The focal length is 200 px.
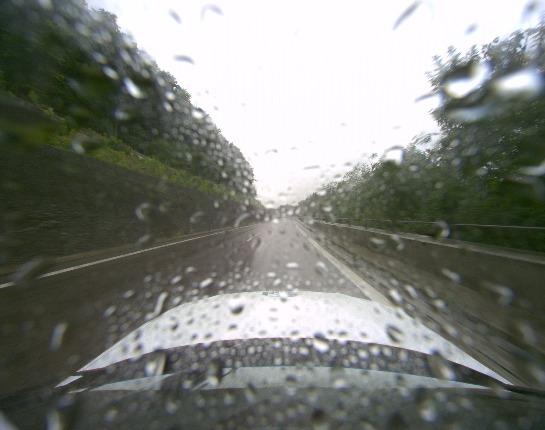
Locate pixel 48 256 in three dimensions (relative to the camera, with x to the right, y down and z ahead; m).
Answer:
(-7.60, 1.42, 6.81)

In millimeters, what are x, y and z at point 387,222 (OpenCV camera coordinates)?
(9826, 767, 18088)

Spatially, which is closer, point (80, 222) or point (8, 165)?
point (8, 165)

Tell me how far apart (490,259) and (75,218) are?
40.8 ft

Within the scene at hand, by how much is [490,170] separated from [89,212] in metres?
16.6

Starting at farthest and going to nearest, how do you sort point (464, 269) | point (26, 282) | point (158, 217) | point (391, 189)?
point (391, 189)
point (158, 217)
point (26, 282)
point (464, 269)

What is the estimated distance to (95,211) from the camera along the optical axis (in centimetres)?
913

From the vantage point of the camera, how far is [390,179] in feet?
48.8

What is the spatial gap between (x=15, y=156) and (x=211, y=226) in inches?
598

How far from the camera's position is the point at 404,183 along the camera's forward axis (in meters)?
14.1

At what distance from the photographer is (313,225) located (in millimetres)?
23338

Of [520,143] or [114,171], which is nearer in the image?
[520,143]

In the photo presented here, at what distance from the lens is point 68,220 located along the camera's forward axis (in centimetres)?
786

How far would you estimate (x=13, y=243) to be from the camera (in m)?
6.07

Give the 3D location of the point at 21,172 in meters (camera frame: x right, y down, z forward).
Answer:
(-8.59, -1.37, 6.87)

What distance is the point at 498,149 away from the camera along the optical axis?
8.21 metres

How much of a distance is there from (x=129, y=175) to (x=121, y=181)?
0.91 meters

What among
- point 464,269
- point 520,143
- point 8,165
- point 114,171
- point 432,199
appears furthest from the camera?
point 114,171

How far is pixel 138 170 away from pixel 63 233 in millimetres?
8842

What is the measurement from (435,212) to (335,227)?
5107 millimetres

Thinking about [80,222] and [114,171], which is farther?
[114,171]

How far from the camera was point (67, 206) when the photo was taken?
26.6 feet

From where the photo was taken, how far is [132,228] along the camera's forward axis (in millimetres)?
10853
